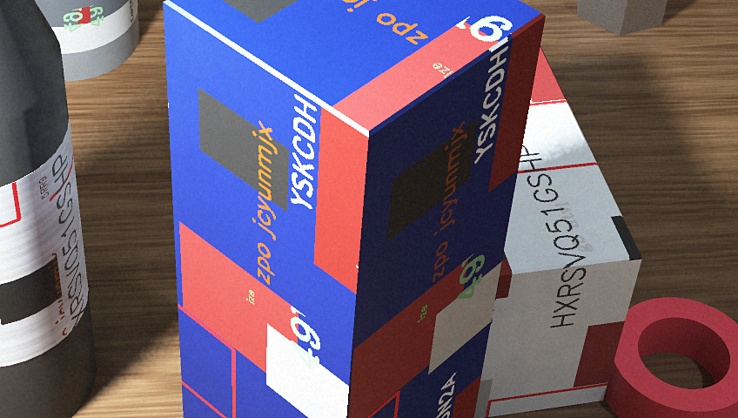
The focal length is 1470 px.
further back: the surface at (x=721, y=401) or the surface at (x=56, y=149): The surface at (x=721, y=401)
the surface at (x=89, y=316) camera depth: 48.7 cm
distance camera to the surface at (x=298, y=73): 32.2 cm
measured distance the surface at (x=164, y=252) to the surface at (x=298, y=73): 24.2 cm
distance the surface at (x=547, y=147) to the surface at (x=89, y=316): 16.3 cm
